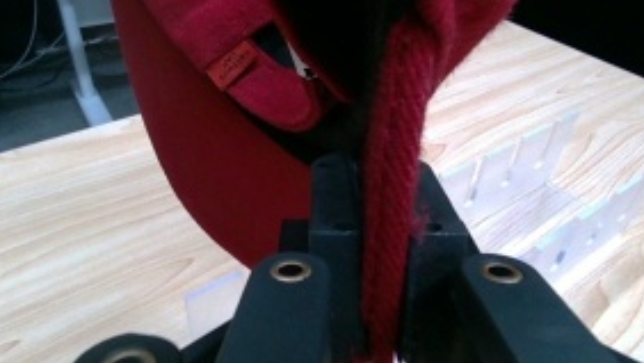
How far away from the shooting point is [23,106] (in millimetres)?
1554

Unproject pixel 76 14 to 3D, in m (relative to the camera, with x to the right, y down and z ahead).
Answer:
(-0.734, -0.499, 1.450)

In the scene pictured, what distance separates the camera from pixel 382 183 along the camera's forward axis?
0.246 ft

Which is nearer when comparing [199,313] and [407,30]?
[407,30]

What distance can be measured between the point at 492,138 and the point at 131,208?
30.2 centimetres

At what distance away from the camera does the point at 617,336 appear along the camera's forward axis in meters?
0.284

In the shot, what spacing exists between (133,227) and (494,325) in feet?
0.974

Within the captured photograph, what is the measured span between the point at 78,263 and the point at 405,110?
0.281 meters

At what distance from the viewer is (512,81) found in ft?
1.709

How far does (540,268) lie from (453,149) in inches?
6.65

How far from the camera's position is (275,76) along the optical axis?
4.59 inches

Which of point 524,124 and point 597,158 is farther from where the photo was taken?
point 524,124

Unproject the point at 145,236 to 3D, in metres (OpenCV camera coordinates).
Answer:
(-0.113, 0.035, 0.316)

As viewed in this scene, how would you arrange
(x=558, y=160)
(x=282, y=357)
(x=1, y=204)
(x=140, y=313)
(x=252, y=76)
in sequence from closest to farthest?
(x=282, y=357), (x=252, y=76), (x=140, y=313), (x=1, y=204), (x=558, y=160)

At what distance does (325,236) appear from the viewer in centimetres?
7.9

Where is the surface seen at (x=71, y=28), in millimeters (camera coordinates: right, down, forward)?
(-742, -454, 1439)

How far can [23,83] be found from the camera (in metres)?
1.650

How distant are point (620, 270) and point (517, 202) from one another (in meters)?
0.080

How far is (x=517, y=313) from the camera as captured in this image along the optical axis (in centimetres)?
6.3

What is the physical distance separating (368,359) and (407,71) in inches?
1.89

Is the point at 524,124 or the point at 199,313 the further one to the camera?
the point at 524,124

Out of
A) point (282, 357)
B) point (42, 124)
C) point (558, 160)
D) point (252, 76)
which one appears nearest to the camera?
point (282, 357)

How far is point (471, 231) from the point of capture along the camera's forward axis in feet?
1.116
